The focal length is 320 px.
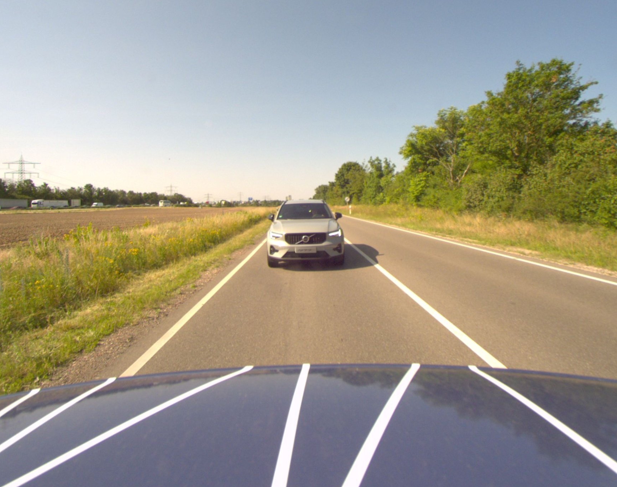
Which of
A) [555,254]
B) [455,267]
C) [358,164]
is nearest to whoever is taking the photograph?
[455,267]

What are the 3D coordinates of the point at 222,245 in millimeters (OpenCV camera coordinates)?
(-3709, 37, 14055)

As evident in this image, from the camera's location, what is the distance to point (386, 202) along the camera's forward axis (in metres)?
36.3

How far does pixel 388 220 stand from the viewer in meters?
26.4

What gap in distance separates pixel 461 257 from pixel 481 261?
2.58ft

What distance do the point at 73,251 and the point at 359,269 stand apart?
24.1ft

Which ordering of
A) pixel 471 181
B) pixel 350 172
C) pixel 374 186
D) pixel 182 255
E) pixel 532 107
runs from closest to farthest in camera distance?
pixel 182 255, pixel 532 107, pixel 471 181, pixel 374 186, pixel 350 172

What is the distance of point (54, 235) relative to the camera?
15745 mm

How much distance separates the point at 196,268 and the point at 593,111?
1649cm

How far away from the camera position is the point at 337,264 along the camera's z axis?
26.7 ft

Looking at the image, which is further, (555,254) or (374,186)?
(374,186)

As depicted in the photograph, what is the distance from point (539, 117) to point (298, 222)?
12916 mm

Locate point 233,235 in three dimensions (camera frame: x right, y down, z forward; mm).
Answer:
(-4070, -527, 17750)

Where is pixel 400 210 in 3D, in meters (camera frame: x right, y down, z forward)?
(7.75, -2.84, 27.01)

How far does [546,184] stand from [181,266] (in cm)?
1419

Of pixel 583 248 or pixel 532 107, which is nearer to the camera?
pixel 583 248

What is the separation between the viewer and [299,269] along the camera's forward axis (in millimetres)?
8371

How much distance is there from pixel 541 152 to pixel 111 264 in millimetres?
16410

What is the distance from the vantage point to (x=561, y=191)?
36.6 feet

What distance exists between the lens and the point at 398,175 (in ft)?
107

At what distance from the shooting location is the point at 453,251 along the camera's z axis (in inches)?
407

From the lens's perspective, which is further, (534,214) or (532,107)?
(532,107)

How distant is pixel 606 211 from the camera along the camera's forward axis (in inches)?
375
